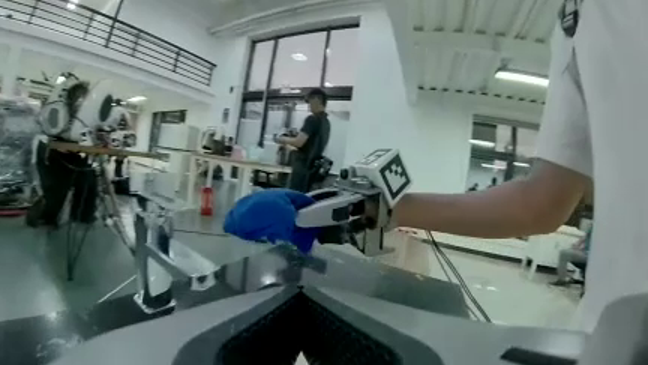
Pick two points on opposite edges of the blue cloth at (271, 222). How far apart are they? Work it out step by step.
Physical size ≈ 6.7 cm
Opposite edges: (267, 241), (279, 190)
Size in pixels = √((279 - 267)² + (241 - 190)²) = 52 px
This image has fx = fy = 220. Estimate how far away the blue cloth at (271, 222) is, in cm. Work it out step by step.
Distance = focal length × physical size / size in pixels = 220 × 6.7 / 52 = 28.3 cm
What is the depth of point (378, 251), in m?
0.332
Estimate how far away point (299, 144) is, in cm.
209.8
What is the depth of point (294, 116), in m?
5.657
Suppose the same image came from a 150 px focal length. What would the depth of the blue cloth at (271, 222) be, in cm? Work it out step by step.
Distance = focal length × physical size / size in pixels = 150 × 6.7 / 52 = 19.3 cm
